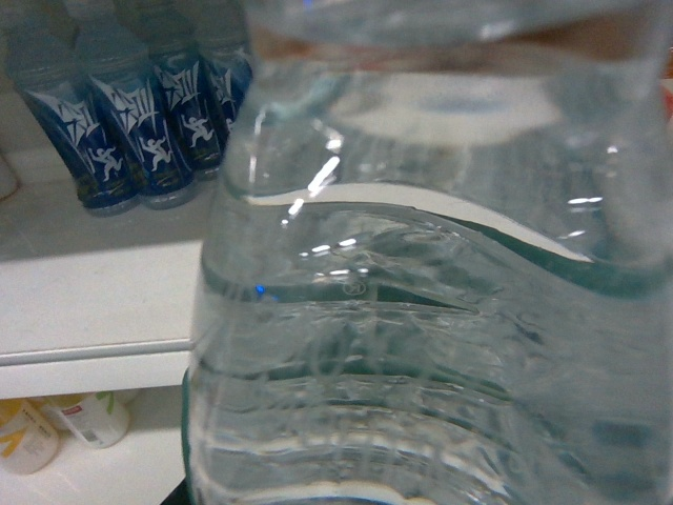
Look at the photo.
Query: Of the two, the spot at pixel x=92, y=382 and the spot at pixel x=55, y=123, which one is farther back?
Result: spot at pixel x=55, y=123
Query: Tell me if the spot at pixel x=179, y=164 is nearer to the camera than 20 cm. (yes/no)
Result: No
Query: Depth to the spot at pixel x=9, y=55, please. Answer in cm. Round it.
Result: 41
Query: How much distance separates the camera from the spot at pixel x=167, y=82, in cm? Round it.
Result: 46
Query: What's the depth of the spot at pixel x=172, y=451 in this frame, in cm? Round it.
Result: 56
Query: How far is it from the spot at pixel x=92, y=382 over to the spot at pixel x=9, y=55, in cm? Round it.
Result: 34
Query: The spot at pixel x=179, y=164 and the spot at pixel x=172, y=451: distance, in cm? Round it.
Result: 38
